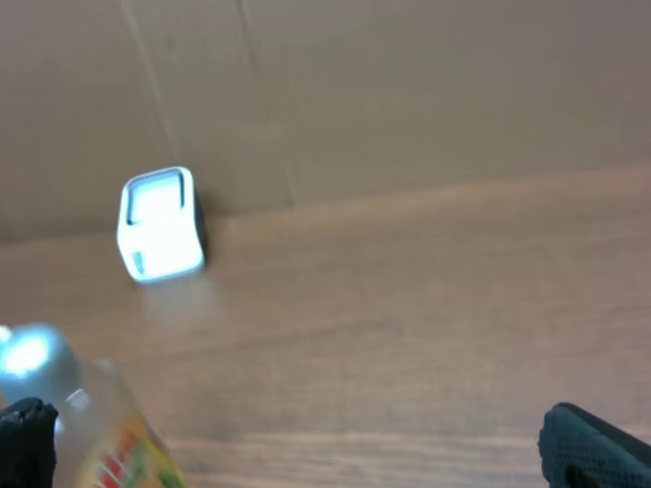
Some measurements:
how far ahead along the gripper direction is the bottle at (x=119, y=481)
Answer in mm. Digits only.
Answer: 90
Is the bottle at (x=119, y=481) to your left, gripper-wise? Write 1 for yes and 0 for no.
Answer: 1
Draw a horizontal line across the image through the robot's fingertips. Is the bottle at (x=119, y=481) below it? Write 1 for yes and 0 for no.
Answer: 1
